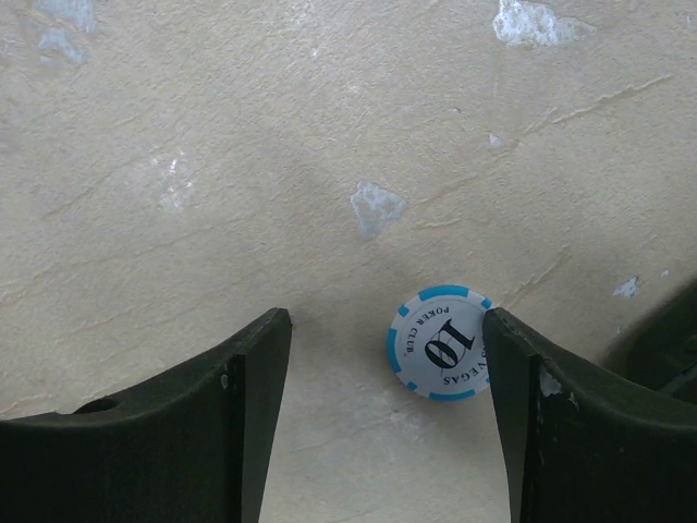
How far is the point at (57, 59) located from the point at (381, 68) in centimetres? 9.9 cm
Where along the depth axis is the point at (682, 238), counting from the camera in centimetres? 13.9 cm
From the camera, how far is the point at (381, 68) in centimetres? 14.0 cm
